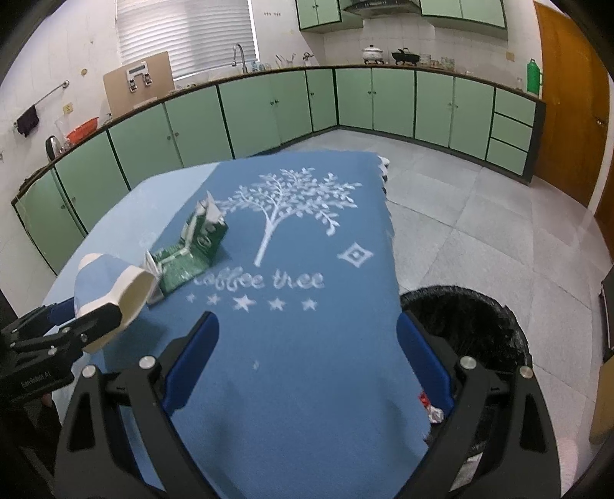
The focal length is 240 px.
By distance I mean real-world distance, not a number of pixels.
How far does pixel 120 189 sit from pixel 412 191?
1871 mm

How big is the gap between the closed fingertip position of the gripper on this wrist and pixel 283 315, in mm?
54

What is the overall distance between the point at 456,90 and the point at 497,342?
1.958 meters

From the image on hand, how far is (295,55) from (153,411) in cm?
306.0

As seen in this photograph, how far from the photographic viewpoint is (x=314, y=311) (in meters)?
0.177

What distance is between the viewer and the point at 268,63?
6.234 ft

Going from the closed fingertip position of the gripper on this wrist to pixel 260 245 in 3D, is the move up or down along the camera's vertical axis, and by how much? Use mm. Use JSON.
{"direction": "up", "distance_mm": 43}

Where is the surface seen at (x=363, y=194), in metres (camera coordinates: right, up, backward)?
(0.072, 0.074, -0.294)

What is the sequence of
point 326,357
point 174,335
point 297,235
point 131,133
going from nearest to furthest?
point 326,357 → point 174,335 → point 297,235 → point 131,133

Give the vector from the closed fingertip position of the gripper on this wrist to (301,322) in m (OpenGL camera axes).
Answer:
(-0.007, -0.017, -0.042)

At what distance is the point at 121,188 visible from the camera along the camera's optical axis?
45.54 inches

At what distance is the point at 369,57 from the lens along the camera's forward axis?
174.9 centimetres

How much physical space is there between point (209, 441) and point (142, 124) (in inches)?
67.52

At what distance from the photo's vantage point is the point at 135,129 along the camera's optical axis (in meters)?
1.067

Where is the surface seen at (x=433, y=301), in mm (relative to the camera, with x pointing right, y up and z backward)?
(248, -101, -414)

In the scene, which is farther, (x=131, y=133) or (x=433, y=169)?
(x=433, y=169)

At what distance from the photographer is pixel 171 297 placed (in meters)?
0.201

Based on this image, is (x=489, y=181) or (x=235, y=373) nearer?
(x=235, y=373)

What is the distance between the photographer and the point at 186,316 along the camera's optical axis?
0.183 m

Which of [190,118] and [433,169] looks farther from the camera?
[433,169]

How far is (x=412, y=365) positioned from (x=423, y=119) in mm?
2253

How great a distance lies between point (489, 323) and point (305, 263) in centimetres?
42.0

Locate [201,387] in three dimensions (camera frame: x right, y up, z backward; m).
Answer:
(-0.077, -0.098, -0.135)

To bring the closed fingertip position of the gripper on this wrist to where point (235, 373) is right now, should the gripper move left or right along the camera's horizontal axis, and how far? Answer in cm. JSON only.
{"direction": "left", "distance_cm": 5.3}

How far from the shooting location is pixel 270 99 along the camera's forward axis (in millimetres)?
1679

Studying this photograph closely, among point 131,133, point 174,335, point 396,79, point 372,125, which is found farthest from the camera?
point 372,125

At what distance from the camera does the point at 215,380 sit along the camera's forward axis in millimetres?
139
